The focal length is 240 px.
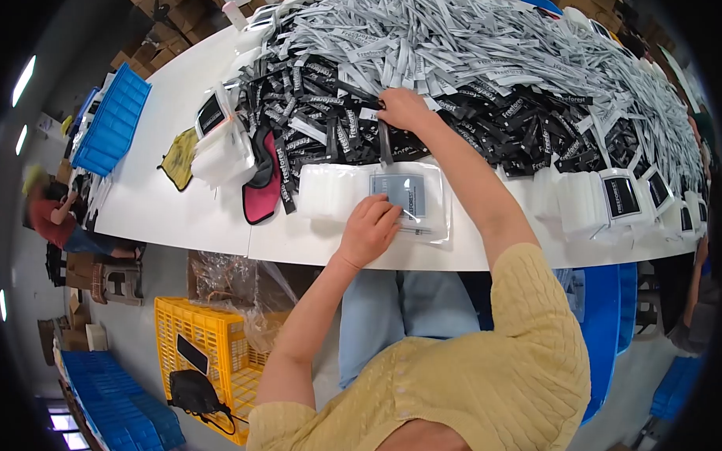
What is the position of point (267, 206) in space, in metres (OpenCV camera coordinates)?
(-0.198, -0.040, 0.483)

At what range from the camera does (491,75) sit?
1.218ft

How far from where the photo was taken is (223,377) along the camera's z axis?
0.496 meters

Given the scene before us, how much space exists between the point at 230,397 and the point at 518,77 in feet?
3.540

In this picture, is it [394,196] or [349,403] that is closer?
[349,403]

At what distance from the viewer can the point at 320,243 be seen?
0.462 m

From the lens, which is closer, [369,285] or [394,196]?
[394,196]

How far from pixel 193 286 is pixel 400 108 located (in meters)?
0.815

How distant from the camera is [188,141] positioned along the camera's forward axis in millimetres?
614

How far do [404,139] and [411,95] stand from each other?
0.104 m

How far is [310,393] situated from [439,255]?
31.0 cm

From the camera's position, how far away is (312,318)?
1.139 feet

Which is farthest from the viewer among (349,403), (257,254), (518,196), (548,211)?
(257,254)

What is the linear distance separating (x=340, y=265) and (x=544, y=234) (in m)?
0.401

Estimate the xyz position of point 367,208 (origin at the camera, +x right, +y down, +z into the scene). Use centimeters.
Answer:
(1.0, -2.8, 38.8)

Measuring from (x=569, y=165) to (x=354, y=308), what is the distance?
0.556 meters

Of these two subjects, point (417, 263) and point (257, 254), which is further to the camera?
point (257, 254)

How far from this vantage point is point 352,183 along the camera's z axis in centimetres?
43.5

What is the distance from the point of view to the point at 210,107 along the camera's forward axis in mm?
476

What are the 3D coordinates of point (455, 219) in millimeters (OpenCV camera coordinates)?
(174, -12, 418)

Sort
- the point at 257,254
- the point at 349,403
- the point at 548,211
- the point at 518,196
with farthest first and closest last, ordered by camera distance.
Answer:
the point at 257,254 → the point at 518,196 → the point at 548,211 → the point at 349,403

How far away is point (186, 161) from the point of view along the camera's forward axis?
59.3 cm

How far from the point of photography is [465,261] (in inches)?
16.22
